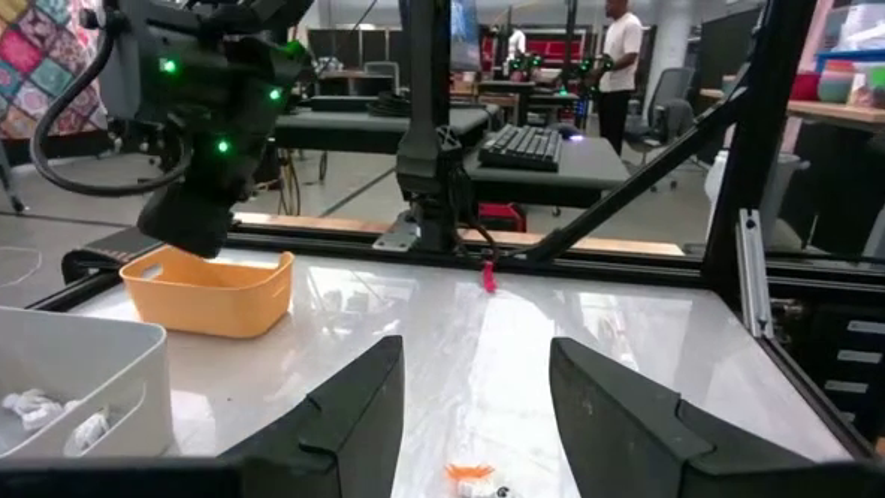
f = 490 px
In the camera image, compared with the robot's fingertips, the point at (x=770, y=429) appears lower.
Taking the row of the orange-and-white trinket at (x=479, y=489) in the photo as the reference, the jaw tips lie above it.
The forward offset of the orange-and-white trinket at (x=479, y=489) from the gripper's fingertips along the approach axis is 14.0 centimeters.
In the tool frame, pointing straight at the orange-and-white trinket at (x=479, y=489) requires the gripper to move down.
